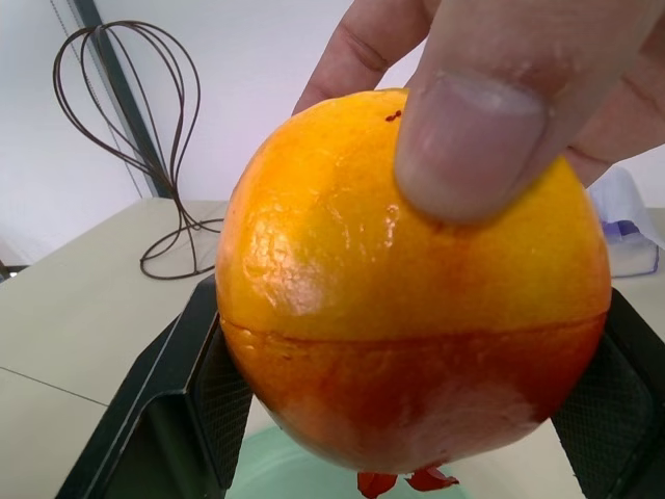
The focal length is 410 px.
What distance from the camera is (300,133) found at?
6.4cm

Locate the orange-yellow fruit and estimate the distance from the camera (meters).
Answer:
[409,281], 0.054 meters

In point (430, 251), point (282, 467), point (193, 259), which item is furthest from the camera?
point (193, 259)

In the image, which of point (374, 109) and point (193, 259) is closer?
point (374, 109)

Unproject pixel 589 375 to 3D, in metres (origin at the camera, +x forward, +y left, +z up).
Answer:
(0.067, -0.043, -0.021)

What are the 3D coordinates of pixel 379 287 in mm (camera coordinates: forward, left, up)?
(54, -7, -5)

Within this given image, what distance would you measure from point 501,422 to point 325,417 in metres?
0.027

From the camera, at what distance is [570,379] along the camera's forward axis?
0.061 m

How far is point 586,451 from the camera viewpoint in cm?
6.8

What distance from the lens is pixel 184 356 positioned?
61 millimetres

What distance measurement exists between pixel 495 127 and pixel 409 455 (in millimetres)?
51

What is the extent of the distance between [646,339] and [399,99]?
0.053 m

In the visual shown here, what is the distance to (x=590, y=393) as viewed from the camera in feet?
0.220

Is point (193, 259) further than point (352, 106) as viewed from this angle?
Yes

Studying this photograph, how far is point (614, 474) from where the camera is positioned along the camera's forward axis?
6.2cm

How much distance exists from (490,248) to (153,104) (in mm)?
814

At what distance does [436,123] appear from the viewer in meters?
0.056

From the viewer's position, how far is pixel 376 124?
63 millimetres
